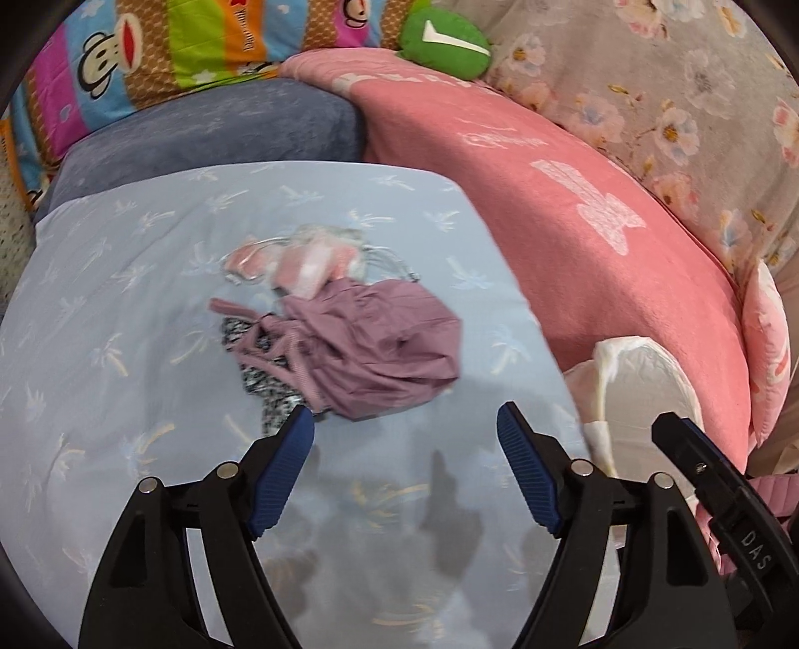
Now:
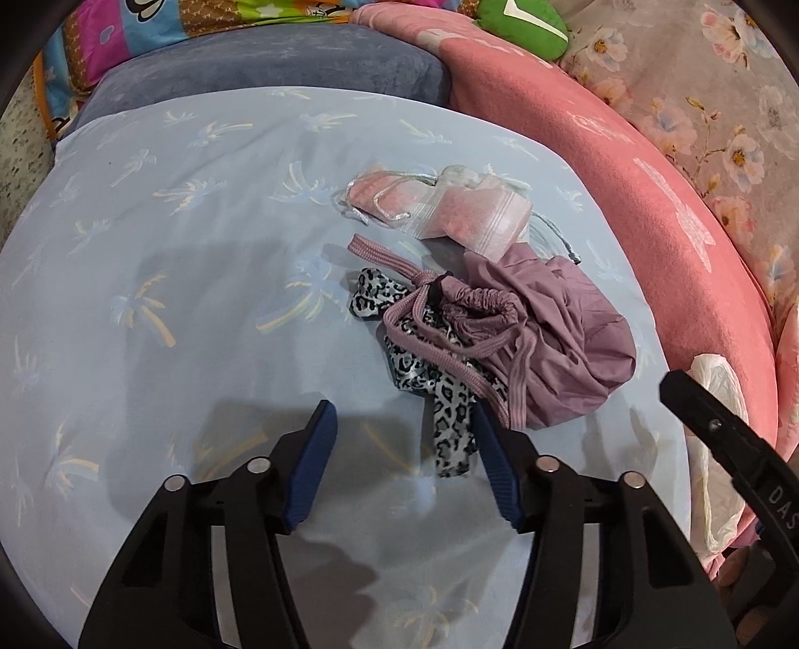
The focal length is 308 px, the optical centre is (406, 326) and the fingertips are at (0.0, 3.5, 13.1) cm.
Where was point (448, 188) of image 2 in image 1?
[289, 247]
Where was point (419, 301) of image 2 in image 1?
[250, 335]
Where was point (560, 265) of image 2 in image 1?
[381, 288]
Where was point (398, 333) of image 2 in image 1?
[244, 357]
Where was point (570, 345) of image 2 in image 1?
[343, 352]
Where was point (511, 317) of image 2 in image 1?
[291, 338]
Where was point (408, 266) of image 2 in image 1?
[247, 312]
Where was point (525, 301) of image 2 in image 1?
[309, 325]
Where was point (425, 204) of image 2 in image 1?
[276, 262]
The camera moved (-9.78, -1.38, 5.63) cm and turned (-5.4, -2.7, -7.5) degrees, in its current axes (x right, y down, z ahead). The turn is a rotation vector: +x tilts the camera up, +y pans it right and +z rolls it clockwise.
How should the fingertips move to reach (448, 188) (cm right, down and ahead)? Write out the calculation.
Same point in image 1: (289, 247)
Lens distortion: too large to triangulate
Depth by eye ≈ 17.0 cm
Right of the camera ≈ 2.5 cm
Down from the camera ≈ -8.2 cm
From the fingertips = (right, down, depth) − fingertips = (2.5, -8.2, 17.0) − (0.0, 3.5, 13.1) = (2.5, -11.7, 3.9) cm
Between the fingers? no
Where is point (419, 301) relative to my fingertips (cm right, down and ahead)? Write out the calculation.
Same point in image 1: (250, 335)
Lens distortion: too large to triangulate
Depth by eye ≈ 13.3 cm
Right of the camera = (x − centre x) × depth ÷ focal length = (419 − 406) × 13.3 ÷ 308 = 0.6 cm
Down from the camera = (y − centre y) × depth ÷ focal length = (301 − 326) × 13.3 ÷ 308 = -1.1 cm
From the fingertips = (right, down, depth) − fingertips = (0.6, -1.1, 13.3) − (0.0, 3.5, 13.1) = (0.6, -4.6, 0.2) cm
Between the fingers? no
